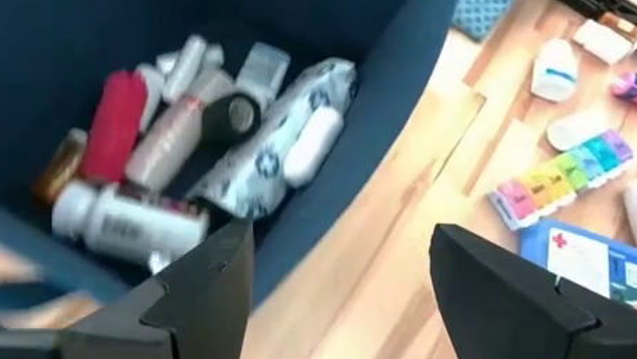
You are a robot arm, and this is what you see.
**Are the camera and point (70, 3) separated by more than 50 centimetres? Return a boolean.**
False

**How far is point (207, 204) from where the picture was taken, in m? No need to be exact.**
0.41 metres

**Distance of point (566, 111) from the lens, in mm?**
635 millimetres

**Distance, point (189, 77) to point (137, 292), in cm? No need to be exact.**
45 centimetres

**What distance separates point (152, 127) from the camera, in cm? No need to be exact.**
45 centimetres

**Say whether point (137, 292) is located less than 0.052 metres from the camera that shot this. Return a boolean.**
False

